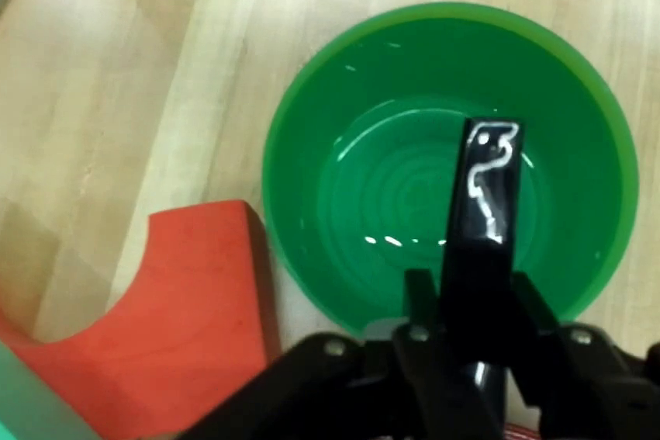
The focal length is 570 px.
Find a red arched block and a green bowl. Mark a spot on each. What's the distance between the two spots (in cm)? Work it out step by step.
Red arched block: pixel (144, 370), depth ≈ 19.0 cm
Green bowl: pixel (437, 64), depth ≈ 21.0 cm
Gap in the image plane ≈ 14.8 cm
Depth gap = 21.0 − 19.0 = 2.0 cm
Straight-line distance = √(gap in the image plane² + depth gap²) = √(14.8² + 2.0²) = 14.9 cm
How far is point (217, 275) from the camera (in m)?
0.195
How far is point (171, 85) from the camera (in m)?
0.253
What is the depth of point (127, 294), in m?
0.196
